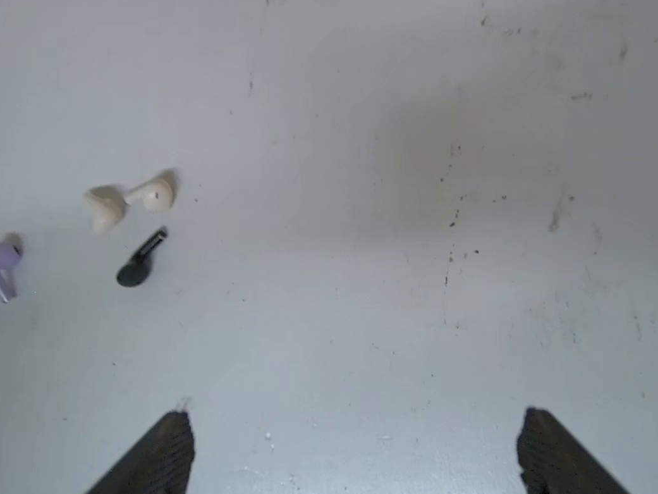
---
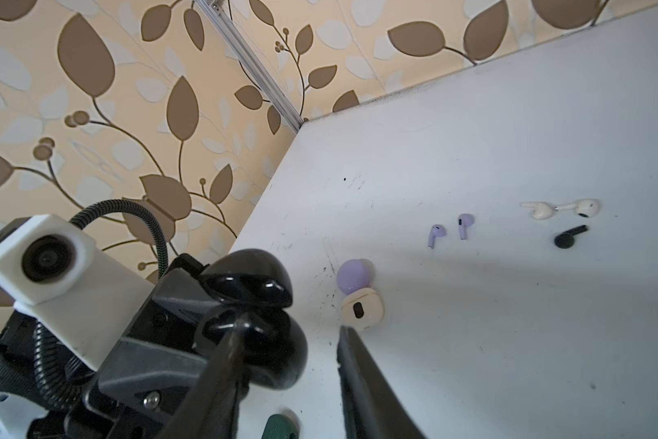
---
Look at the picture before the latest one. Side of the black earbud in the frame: left.
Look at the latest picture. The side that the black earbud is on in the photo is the right.
